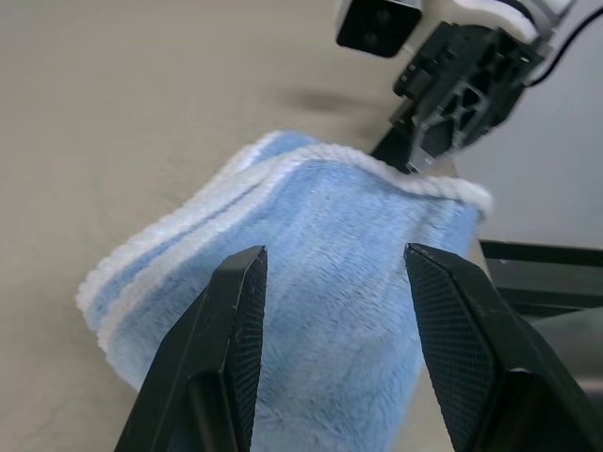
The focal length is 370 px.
Can you tell how far the towel near (311, 311) is from the camera?
A) 6.0 in B) 3.0 in

A) 6.0 in

Depth to pixel (175, 186), please.
A) 8.9 in B) 5.4 in

A) 8.9 in

In this image, is pixel (499, 416) over 5 in away from the camera?
A) No B) Yes

A) No

distance camera pixel (82, 282)
A) 7.0 in B) 3.4 in

A) 7.0 in

What's the distance to pixel (201, 191) from the camera position?
A) 1.8 in B) 8.0 in C) 3.8 in D) 0.9 in

B) 8.0 in

Is pixel (293, 99) in excess of 21 in from the lens?
A) Yes B) No

B) No

